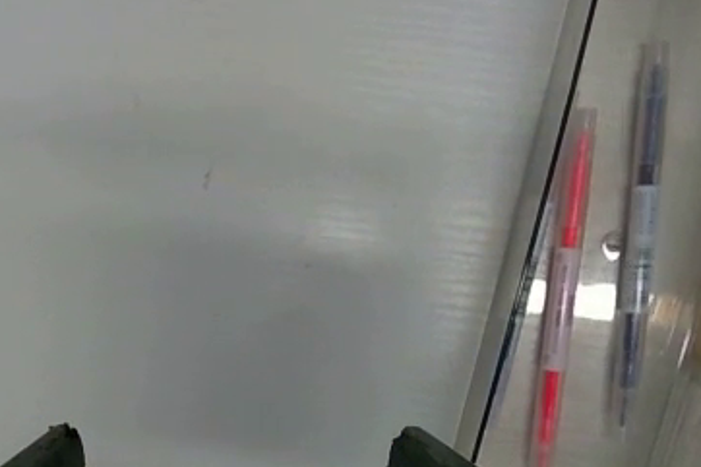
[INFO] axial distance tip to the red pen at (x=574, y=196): 15.1cm.
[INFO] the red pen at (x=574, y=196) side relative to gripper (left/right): Right.
